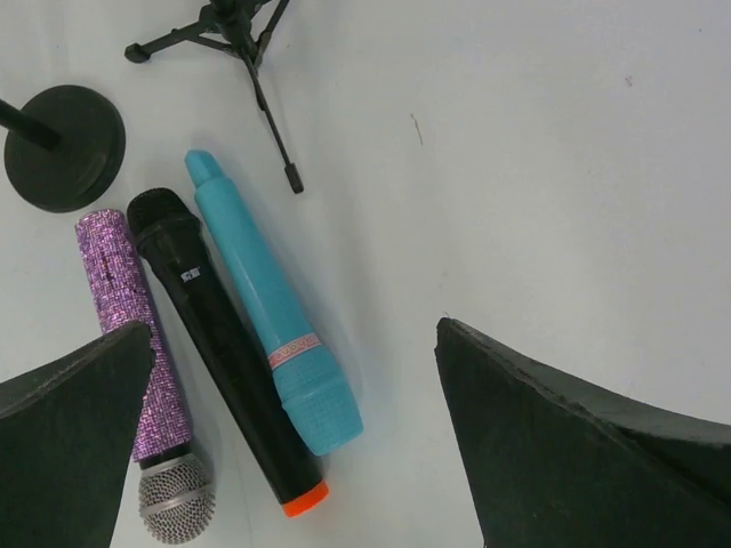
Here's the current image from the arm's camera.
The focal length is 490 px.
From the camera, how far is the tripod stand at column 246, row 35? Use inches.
13.0 inches
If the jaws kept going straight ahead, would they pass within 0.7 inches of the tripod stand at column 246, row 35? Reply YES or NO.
NO
